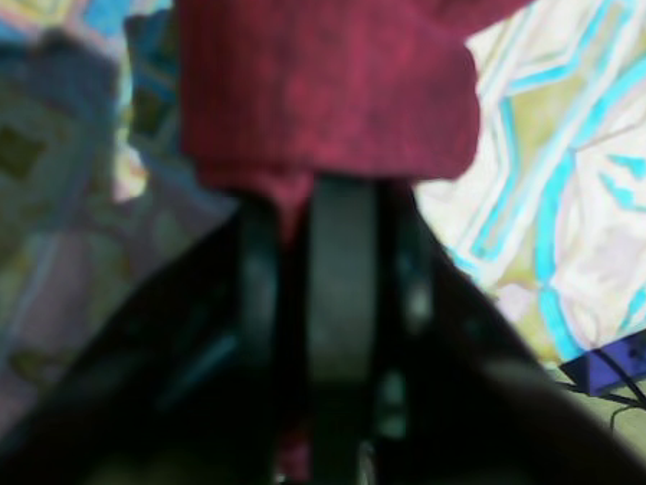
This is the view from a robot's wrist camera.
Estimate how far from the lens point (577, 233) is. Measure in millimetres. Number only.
173
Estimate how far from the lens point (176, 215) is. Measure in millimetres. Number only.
144
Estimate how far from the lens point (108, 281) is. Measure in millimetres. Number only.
145
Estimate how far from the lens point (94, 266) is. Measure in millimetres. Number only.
143
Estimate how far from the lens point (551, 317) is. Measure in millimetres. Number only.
179
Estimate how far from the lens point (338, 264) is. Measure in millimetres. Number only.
89
